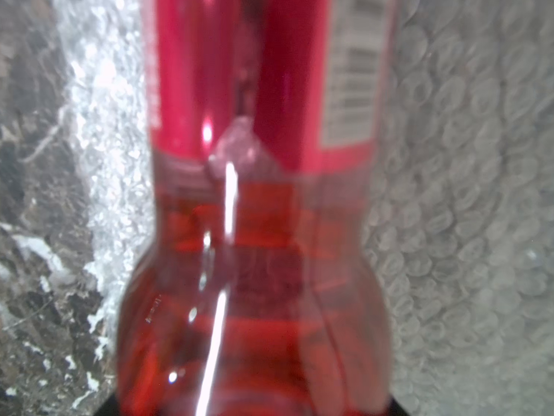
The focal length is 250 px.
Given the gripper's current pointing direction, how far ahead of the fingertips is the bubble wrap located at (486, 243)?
1.5 centimeters along the approach axis.
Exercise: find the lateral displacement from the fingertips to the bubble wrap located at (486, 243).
Roughly 9.0 centimeters right for the bubble wrap located at (486, 243).
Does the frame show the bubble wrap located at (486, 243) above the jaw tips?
Yes.
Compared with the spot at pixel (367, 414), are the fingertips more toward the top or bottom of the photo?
The fingertips are nearer the top of the photo than the spot at pixel (367, 414).
